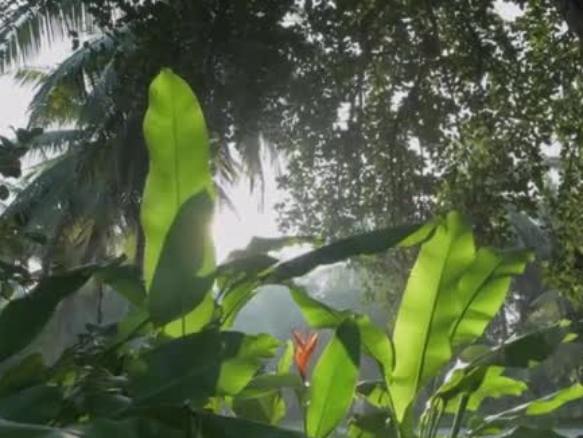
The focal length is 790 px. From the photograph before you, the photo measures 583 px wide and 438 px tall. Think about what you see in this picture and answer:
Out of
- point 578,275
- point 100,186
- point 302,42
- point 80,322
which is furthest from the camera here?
point 80,322

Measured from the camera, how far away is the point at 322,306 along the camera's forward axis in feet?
4.39

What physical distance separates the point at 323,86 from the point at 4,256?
3.49 metres

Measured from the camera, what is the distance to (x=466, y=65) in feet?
16.7

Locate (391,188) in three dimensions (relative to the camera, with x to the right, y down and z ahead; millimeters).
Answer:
(689, -214, 5464)

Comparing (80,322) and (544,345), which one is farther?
(80,322)

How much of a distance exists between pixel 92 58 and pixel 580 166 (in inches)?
118

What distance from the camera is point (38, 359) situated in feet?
3.84

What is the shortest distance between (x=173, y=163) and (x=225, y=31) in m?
3.67

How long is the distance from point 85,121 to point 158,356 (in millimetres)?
15405

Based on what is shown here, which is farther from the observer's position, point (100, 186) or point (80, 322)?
point (80, 322)

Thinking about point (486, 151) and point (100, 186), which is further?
point (100, 186)

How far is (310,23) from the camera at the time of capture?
5.15 m

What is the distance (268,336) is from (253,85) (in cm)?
457

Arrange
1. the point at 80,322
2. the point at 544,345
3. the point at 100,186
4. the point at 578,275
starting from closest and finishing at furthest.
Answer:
the point at 544,345 < the point at 578,275 < the point at 100,186 < the point at 80,322

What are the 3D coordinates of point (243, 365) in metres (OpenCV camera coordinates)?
(-0.06, 0.19, 1.02)

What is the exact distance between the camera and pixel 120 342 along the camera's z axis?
1.18 meters

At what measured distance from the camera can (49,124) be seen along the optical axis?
17528 mm

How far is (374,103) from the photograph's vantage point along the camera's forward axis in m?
5.93

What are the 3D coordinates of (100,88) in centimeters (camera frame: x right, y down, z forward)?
(-372, -255, 1570)

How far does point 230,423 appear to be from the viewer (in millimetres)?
1033

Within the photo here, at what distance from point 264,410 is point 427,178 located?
428 centimetres

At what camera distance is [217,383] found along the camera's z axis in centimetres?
97
